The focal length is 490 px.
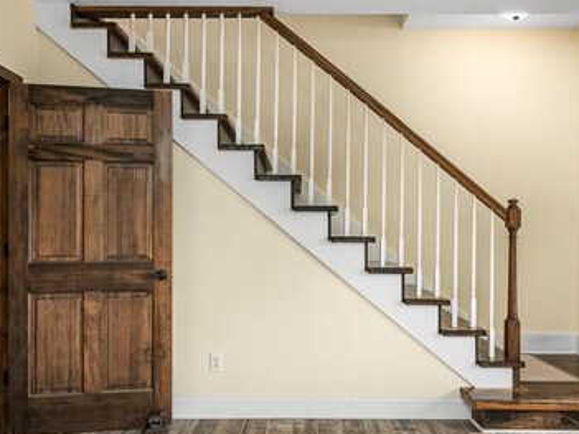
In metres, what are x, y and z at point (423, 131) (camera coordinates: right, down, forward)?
(1.22, -0.78, 4.44)

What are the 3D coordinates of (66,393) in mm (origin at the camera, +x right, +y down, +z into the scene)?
(-1447, 1149, 3258)

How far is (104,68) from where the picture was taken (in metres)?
3.61

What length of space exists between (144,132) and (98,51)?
2.64ft

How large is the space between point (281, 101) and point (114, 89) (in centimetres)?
151

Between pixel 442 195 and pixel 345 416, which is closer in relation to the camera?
pixel 345 416

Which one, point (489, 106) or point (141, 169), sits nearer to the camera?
point (141, 169)

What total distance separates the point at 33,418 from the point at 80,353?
0.49 m

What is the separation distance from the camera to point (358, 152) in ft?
14.5

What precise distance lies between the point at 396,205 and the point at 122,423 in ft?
9.10

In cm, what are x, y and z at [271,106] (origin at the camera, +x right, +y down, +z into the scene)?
(-15, -96, 428)

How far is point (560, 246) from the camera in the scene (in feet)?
14.7

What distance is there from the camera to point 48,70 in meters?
3.60

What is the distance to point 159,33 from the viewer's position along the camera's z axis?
14.1 feet

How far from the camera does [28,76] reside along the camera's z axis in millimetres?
3540

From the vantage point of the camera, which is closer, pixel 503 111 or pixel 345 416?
pixel 345 416

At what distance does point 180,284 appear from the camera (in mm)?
3535

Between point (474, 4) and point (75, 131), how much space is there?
2.89m

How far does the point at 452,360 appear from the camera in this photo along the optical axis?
3422mm

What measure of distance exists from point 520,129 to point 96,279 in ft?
12.4

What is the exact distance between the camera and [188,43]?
4.28 m
